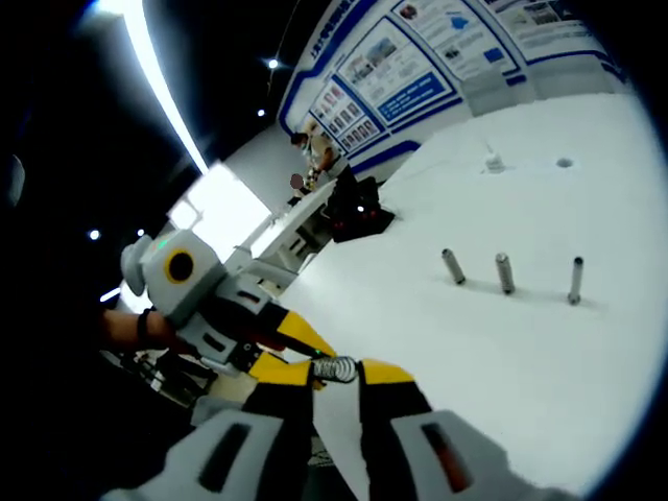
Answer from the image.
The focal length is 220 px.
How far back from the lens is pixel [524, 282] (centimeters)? 18.6 cm, roughly.
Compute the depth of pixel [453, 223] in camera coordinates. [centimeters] It's roughly 36.1 cm from the lens.
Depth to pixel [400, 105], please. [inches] 79.4 in from the camera.
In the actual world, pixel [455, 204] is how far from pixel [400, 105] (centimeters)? It comes to 236.9 cm.
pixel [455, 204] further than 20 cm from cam Yes
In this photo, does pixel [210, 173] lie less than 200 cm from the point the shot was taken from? No
